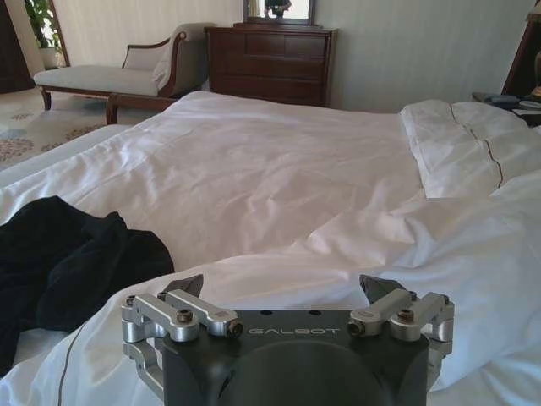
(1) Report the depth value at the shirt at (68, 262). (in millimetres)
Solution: 525 millimetres
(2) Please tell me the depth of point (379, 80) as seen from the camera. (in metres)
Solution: 3.238 metres
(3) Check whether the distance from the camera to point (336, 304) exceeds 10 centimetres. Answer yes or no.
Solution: yes
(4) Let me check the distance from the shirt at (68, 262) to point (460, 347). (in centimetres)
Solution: 54.5 centimetres
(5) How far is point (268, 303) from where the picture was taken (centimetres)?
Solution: 27.5 centimetres
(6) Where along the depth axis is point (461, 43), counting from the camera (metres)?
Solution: 2.909 metres
